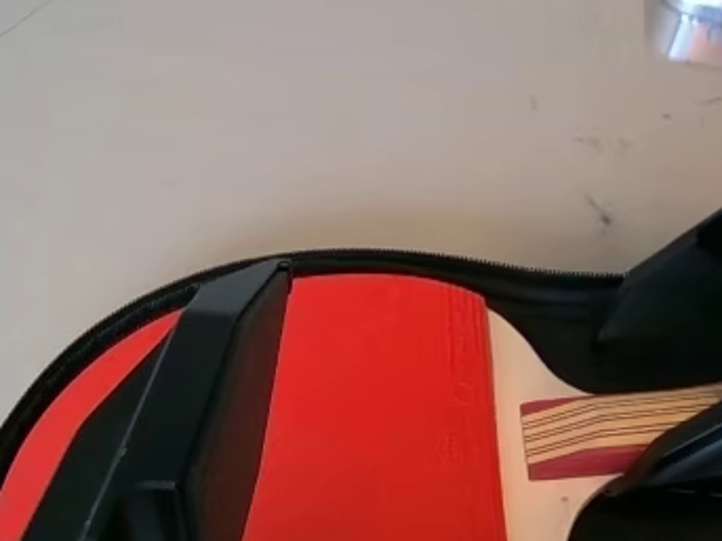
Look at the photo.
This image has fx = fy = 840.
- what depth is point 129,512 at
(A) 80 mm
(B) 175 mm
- A
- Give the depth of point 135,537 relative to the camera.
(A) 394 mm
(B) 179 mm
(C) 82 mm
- C
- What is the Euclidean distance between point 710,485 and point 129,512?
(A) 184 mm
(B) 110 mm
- A
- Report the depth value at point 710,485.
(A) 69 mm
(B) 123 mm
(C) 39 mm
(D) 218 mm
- D
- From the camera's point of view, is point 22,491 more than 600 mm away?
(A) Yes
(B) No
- B
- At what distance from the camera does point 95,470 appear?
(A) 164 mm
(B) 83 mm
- B
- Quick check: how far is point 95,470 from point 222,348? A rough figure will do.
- 22 mm.
